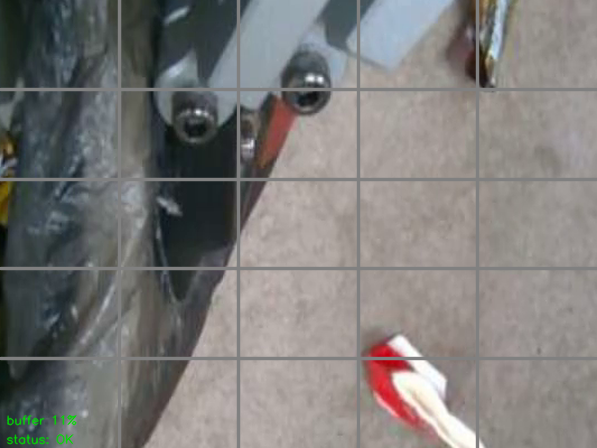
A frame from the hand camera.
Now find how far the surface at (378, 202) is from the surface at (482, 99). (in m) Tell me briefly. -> Close to 0.12 m.
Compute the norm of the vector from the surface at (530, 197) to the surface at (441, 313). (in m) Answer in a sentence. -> They're about 0.13 m apart.
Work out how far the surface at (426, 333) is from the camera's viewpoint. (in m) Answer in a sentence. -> It's about 0.68 m away.
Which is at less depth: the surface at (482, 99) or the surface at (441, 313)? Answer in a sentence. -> The surface at (482, 99) sits closer.
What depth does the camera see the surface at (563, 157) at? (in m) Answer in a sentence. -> I'd say 0.60 m.
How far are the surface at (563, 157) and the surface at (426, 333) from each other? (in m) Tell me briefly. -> Straight line: 0.20 m.
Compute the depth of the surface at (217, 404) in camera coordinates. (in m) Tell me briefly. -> Estimated at 0.67 m.
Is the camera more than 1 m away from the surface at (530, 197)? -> nope
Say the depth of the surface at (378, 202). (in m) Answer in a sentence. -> The camera is 0.59 m from the surface at (378, 202).
